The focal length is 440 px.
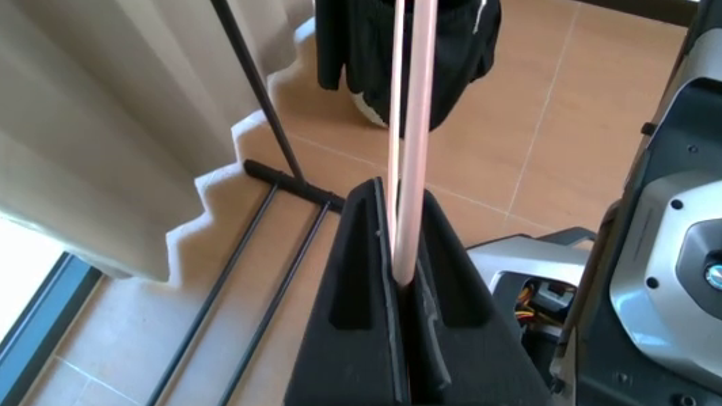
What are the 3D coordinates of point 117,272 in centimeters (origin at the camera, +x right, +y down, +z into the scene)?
(-62.5, 17.8, 112.2)

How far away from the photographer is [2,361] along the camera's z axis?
1110 millimetres

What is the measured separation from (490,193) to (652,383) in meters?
1.039

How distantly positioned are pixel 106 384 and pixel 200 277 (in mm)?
347

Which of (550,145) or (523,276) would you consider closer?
(523,276)

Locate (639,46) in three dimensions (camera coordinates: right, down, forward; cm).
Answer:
(90.3, -50.6, 145.4)

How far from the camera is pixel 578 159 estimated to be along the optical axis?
4.294ft

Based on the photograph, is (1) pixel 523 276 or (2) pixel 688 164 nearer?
(2) pixel 688 164

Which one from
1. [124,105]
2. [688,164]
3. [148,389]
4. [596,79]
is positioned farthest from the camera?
[596,79]

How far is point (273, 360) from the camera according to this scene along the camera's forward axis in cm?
110.4

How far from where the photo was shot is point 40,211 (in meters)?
0.761

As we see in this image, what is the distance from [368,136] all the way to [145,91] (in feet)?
2.151

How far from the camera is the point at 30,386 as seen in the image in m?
1.126

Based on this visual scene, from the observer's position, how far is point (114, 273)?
111.9 centimetres

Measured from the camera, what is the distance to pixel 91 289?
1.221 m

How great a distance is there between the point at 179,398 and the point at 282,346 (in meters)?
0.279

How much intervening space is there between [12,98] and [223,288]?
67.9cm

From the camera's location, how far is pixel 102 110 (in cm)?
77.8

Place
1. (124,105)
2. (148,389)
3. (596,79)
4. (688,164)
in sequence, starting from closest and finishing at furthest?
(688,164) → (124,105) → (148,389) → (596,79)

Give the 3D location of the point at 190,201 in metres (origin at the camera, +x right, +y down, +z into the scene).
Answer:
(-0.442, -0.003, 1.145)

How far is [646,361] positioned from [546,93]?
1280mm

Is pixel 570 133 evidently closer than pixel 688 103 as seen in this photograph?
No

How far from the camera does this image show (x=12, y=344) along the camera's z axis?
112.6 cm
